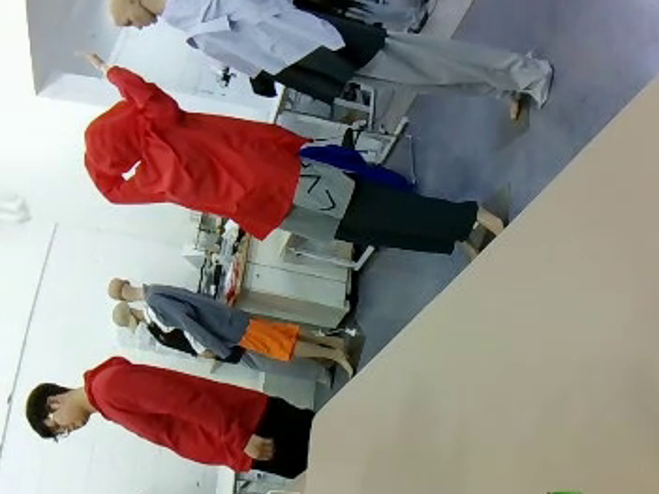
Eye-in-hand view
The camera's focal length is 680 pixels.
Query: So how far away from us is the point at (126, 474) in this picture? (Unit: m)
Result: Around 4.7 m.
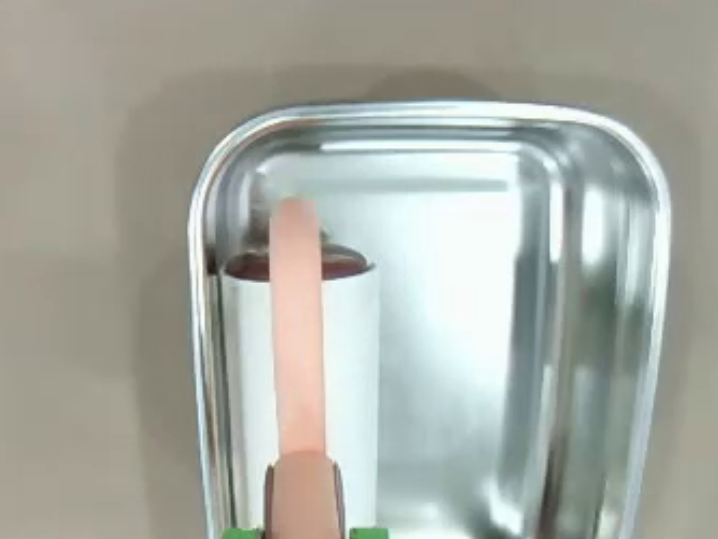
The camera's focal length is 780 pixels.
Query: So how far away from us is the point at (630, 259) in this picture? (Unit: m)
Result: Around 0.2 m.
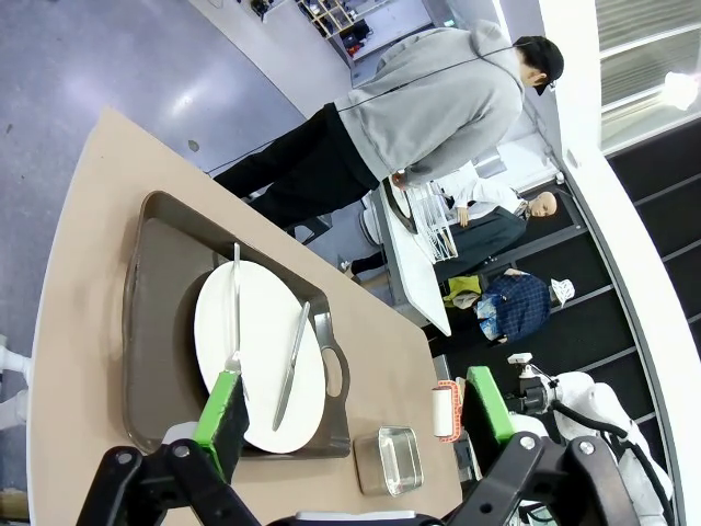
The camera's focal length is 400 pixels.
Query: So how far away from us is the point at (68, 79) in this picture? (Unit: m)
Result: Around 1.2 m.
